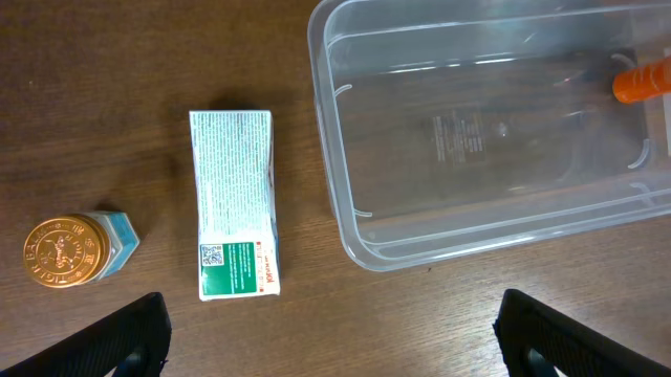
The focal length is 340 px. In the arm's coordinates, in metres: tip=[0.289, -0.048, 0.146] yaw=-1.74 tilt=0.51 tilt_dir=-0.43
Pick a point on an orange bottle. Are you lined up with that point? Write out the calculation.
Orange bottle: pixel (642, 83)
Going straight down, the gripper lands at: (304, 242)
Gap right in the image ≈ 0.269 m
Gap up in the image ≈ 0.129 m
Image right, in the arm's axes = (cos(yaw), sin(yaw)) = (cos(-1.74), sin(-1.74)) = (-0.168, -0.986)
Image up, in the arm's axes = (-sin(yaw), cos(yaw)) = (0.986, -0.168)
Move = gap right * image right + gap up * image up = 0.269 * (-0.168, -0.986) + 0.129 * (0.986, -0.168) = (0.082, -0.287) m
Goal = tip + move = (0.289, -0.048) + (0.082, -0.287) = (0.371, -0.335) m
Distance to move = sqrt(0.082^2 + (-0.287)^2) = 0.298 m
Lined up (within 0.02 m)? 0.298 >= 0.02, so no
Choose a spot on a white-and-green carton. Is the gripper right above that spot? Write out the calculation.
White-and-green carton: pixel (232, 134)
Going straight down, the gripper lands at: (304, 242)
Gap right in the image ≈ -0.048 m
Gap up in the image ≈ 0.071 m
Image right, in the arm's axes = (cos(yaw), sin(yaw)) = (cos(-1.74), sin(-1.74)) = (-0.168, -0.986)
Image up, in the arm's axes = (-sin(yaw), cos(yaw)) = (0.986, -0.168)
Move = gap right * image right + gap up * image up = -0.048 * (-0.168, -0.986) + 0.071 * (0.986, -0.168) = (0.078, 0.035) m
Goal = tip + move = (0.289, -0.048) + (0.078, 0.035) = (0.367, -0.013) m
Distance to move = sqrt(0.078^2 + 0.035^2) = 0.085 m
Lined up (within 0.02 m)? 0.085 >= 0.02, so no
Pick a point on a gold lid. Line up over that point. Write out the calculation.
Gold lid: pixel (64, 246)
Going straight down, the gripper lands at: (304, 242)
Gap right in the image ≈ -0.131 m
Gap up in the image ≈ 0.004 m
Image right, in the arm's axes = (cos(yaw), sin(yaw)) = (cos(-1.74), sin(-1.74)) = (-0.168, -0.986)
Image up, in the arm's axes = (-sin(yaw), cos(yaw)) = (0.986, -0.168)
Move = gap right * image right + gap up * image up = -0.131 * (-0.168, -0.986) + 0.004 * (0.986, -0.168) = (0.026, 0.128) m
Goal = tip + move = (0.289, -0.048) + (0.026, 0.128) = (0.315, 0.080) m
Distance to move = sqrt(0.026^2 + 0.128^2) = 0.131 m
Lined up already (within 0.02 m)? 0.131 >= 0.02, so no
